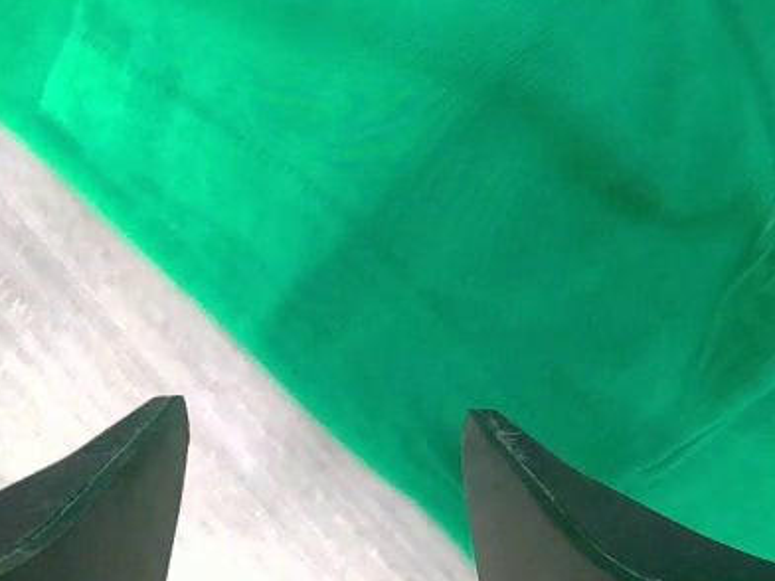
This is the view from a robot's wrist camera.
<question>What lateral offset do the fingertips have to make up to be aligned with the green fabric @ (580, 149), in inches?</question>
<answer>right by 2.0in</answer>
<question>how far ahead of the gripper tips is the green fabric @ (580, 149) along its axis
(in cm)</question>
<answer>4.4cm</answer>
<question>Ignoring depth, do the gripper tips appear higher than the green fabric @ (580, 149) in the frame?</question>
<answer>no</answer>
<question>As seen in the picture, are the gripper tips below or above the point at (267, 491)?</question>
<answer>above</answer>
